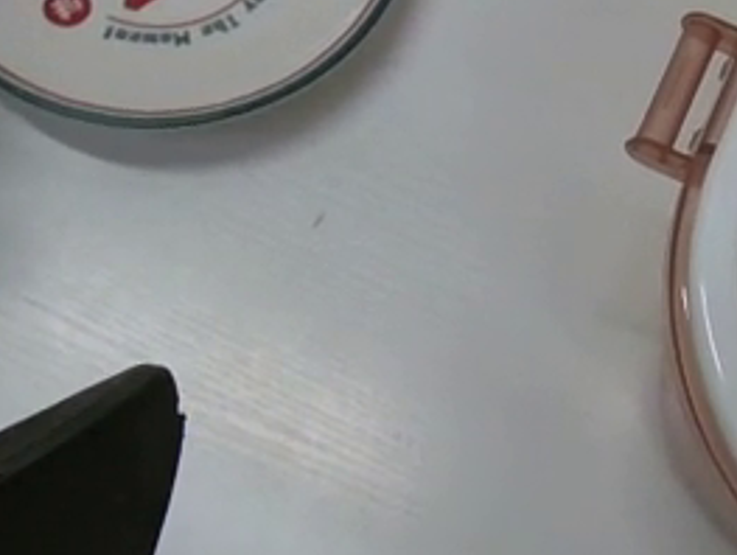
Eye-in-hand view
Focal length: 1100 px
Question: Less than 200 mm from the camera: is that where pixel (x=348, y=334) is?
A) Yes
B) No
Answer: B)

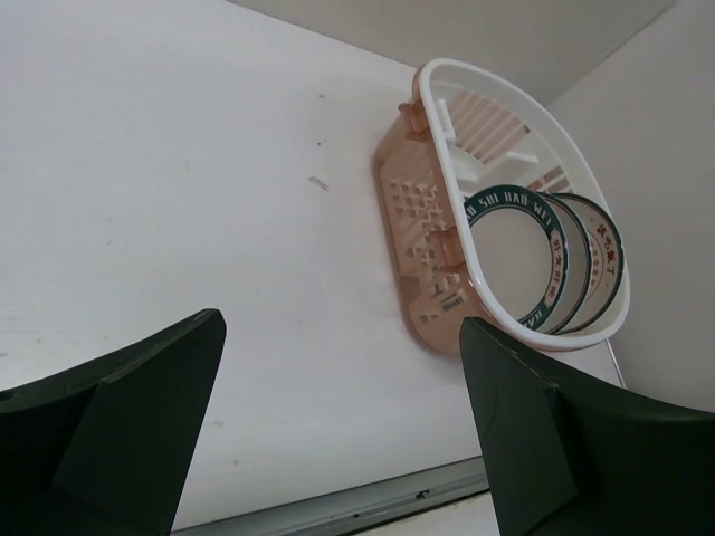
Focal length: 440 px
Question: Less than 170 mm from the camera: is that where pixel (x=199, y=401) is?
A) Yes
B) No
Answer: A)

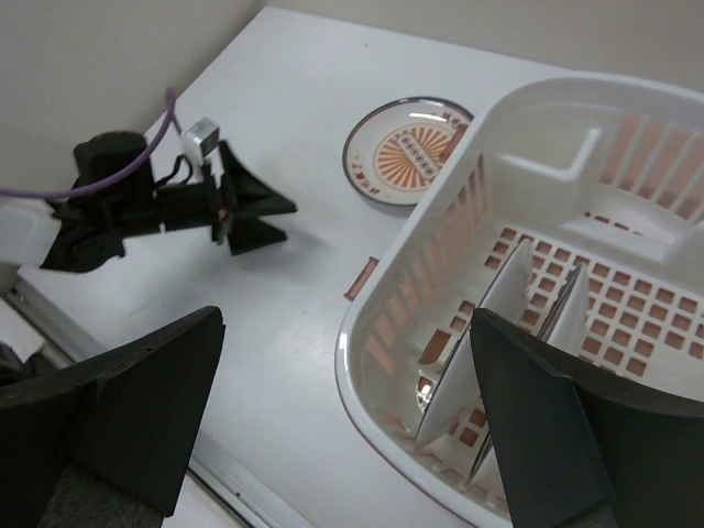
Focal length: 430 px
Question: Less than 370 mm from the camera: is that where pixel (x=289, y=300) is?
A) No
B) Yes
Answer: A)

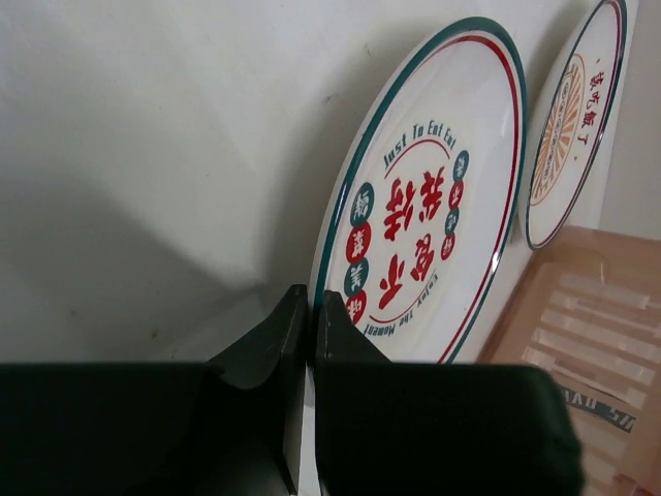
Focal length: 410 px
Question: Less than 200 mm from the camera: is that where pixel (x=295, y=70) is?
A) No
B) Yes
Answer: B)

